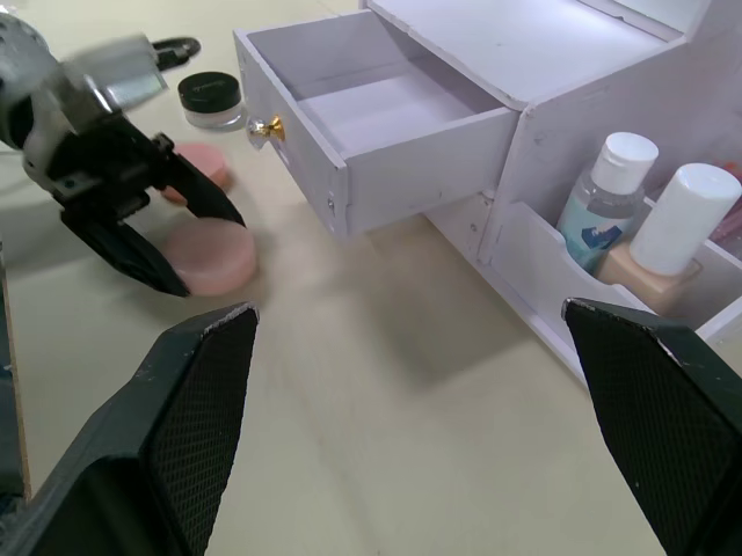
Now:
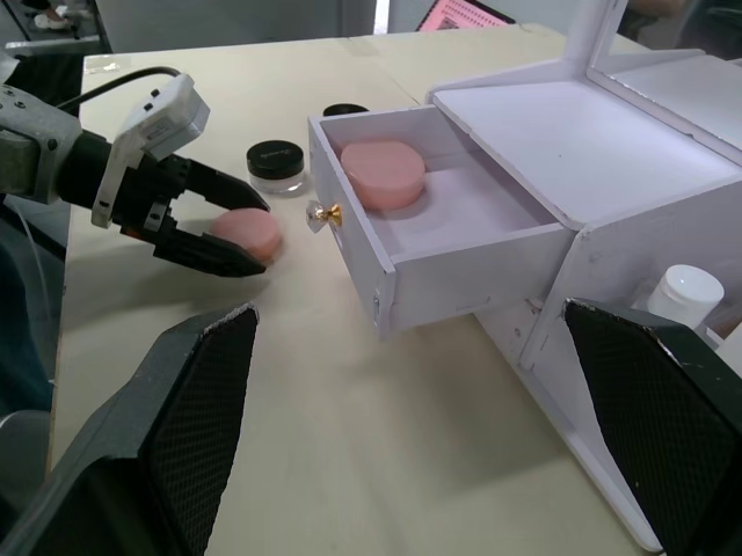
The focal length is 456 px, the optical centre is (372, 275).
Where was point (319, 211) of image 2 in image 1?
[260, 125]
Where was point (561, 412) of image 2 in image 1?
[521, 298]
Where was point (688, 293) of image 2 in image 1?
[626, 155]
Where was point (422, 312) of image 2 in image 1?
[378, 210]
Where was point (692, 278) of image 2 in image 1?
[630, 141]
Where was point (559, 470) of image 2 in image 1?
[523, 353]
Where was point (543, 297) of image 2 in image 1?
[494, 185]
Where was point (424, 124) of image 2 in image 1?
[358, 30]
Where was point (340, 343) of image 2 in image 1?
[301, 265]
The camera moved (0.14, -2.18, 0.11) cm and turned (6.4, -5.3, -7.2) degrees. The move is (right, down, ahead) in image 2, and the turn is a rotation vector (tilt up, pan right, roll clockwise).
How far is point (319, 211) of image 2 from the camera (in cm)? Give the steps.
In image 1: (260, 125)
Lens distortion: small
Without the rotation = (260, 125) rotated by (-6.4, 5.3, 7.2) degrees = (322, 172)
Disparity in y = 172 - 211 = -39 px
Pixels from centre = 172 - 275 = -103 px
Depth = (focal length * move down - pixels from centre * move ahead) / disparity = (456 * (-2.18) - (-103) * 0.11) / (-39) = (-994.08 - (-11.33)) / (-39) = -982.75 / (-39) = 25.2 cm
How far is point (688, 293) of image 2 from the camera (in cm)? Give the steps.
In image 1: (626, 155)
Lens distortion: small
Without the rotation = (626, 155) rotated by (-6.4, 5.3, 7.2) degrees = (689, 239)
Disparity in y = 239 - 293 = -54 px
Pixels from centre = 239 - 275 = -36 px
Depth = (focal length * move down - pixels from centre * move ahead) / disparity = (456 * (-2.18) - (-36) * 0.11) / (-54) = (-994.08 - (-3.96)) / (-54) = -990.12 / (-54) = 18.3 cm
